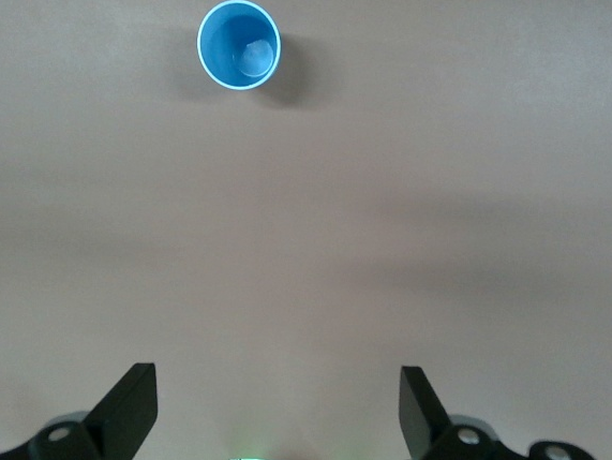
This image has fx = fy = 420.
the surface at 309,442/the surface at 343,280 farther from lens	The surface at 309,442.
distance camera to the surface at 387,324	59.3 cm.
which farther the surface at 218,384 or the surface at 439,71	The surface at 218,384.
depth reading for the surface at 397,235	55.2 cm.
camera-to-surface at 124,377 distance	13.7 cm.
